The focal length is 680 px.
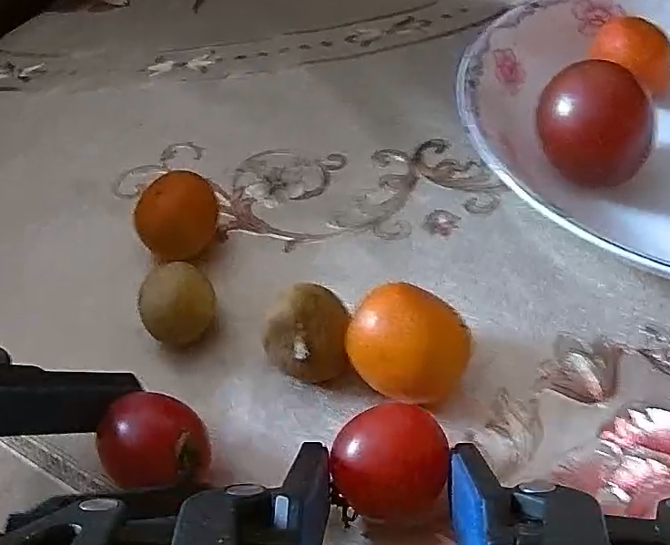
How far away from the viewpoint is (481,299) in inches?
8.26

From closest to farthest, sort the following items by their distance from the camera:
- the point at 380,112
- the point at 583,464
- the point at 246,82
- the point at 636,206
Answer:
the point at 583,464 → the point at 636,206 → the point at 380,112 → the point at 246,82

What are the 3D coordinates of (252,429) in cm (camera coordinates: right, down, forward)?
(-2.4, 4.5, 19.1)

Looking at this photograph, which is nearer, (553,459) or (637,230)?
(553,459)

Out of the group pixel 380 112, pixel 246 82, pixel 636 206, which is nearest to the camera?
pixel 636 206

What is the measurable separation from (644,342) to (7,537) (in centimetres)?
17.8

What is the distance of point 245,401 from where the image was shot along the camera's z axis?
0.648 feet

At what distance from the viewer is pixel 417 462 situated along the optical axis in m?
0.134

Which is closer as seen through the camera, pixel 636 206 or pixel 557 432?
pixel 557 432

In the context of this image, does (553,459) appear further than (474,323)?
No

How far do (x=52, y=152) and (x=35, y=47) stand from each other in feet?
0.375

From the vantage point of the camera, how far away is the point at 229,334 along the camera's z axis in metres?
0.215

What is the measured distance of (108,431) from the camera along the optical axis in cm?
16.8

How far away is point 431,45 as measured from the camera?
308mm

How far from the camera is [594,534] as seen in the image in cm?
7.9

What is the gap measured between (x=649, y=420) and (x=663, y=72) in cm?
14.6

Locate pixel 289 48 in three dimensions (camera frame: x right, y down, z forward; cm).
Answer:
(-2.3, -11.0, 32.0)

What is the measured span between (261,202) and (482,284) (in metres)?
0.090

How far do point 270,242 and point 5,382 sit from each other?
0.110 metres

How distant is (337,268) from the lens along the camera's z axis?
0.227 metres

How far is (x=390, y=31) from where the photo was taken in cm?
32.1

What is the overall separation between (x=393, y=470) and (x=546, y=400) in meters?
0.069

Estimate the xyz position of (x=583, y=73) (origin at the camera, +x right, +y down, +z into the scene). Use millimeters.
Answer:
(82, -67, 207)
